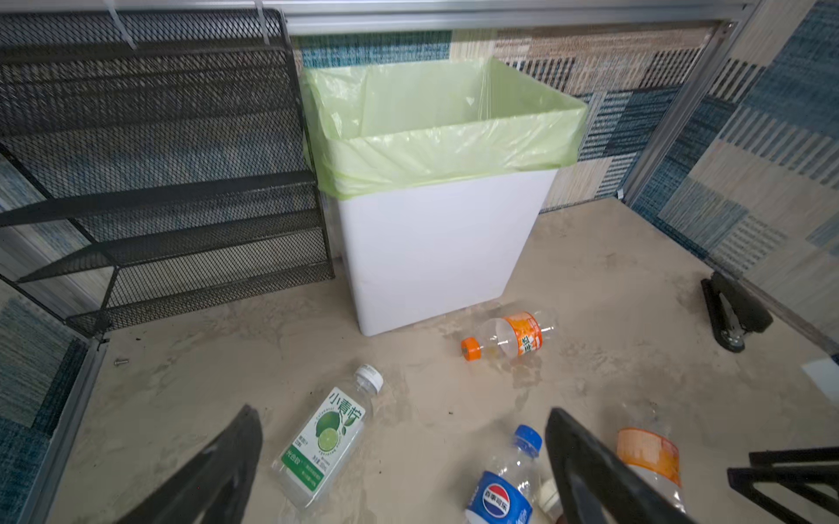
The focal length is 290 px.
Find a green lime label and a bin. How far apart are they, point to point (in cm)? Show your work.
Green lime label: pixel (316, 452), depth ~ 33.6 cm
Bin: pixel (444, 144), depth ~ 27.9 cm
Offset across the image ~ 34.0 cm
Depth offset = 33.6 - 27.9 = 5.7 cm
Total distance = sqrt(offset across the image**2 + depth offset**2) = sqrt(34.0**2 + 5.7**2) = 34.5 cm
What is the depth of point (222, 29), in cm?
30.7
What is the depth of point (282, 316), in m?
0.50
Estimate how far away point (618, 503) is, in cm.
6.6
